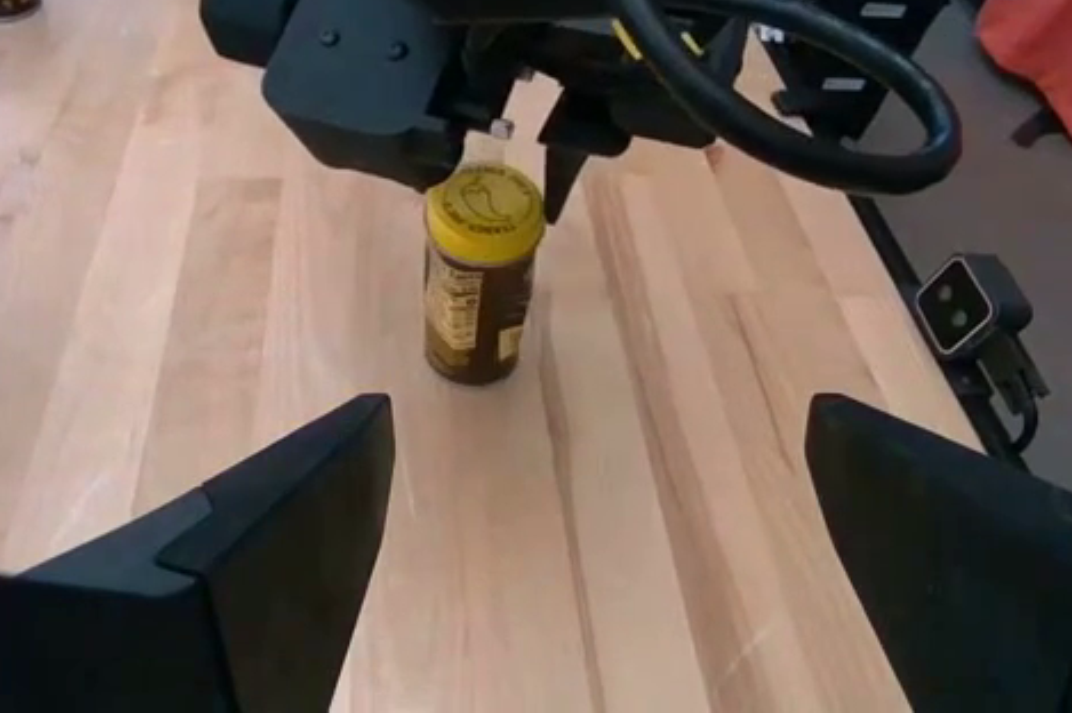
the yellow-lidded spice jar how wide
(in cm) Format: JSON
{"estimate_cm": 4.6}
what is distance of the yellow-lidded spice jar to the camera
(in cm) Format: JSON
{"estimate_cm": 30.2}
